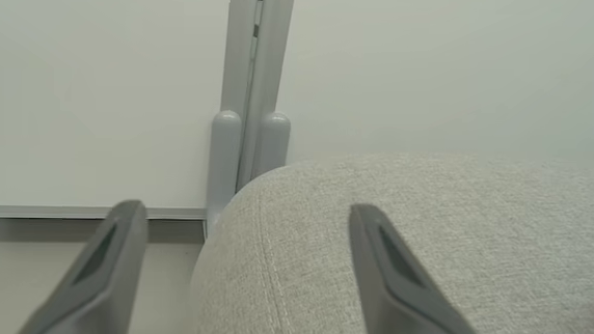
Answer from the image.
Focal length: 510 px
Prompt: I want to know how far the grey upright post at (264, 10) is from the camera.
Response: Approximately 61.7 centimeters.

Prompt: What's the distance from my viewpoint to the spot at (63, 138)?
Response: Approximately 63.6 centimeters.

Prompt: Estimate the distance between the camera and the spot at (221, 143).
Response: Approximately 67.9 centimeters.

